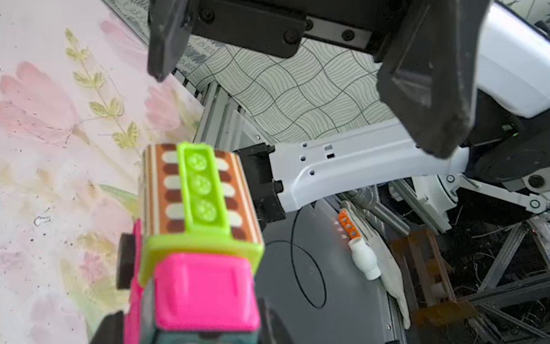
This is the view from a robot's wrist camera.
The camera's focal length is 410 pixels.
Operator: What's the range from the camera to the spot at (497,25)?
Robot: roughly 14 inches
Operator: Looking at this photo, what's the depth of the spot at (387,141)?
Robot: roughly 19 inches
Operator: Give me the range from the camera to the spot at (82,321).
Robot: roughly 16 inches
